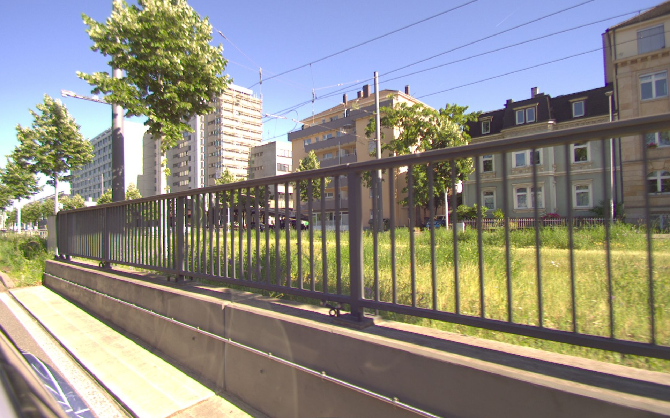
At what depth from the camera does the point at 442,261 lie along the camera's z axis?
628 centimetres

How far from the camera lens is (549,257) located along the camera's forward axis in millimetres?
8646

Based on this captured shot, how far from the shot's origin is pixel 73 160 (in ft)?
47.1

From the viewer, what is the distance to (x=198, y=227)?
3545 millimetres

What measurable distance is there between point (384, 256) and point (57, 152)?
45.3ft

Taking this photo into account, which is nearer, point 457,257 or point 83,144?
point 457,257

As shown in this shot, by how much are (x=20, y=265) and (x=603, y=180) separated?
3678 cm

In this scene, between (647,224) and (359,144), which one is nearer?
(647,224)

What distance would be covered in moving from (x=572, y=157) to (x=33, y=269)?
3641 cm

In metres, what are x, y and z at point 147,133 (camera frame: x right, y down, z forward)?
(-4.12, -1.64, 7.88)

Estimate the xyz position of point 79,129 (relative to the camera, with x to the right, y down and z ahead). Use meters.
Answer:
(-10.92, -3.33, 15.22)

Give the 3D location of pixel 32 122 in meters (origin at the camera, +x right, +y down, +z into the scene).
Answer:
(-11.87, -3.33, 13.90)

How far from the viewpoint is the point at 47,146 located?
13.2 m

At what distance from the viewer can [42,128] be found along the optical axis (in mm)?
13817

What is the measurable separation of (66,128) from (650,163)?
37753 mm

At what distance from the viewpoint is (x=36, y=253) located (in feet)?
31.8

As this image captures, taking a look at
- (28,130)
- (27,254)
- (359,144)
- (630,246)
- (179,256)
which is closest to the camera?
(630,246)

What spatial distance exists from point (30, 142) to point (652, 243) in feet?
68.7

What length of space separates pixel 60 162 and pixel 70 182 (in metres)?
1.10

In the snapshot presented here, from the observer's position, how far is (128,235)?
483cm

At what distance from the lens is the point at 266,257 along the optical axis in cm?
1086

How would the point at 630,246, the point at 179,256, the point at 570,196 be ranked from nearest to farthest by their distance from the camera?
the point at 630,246 < the point at 179,256 < the point at 570,196
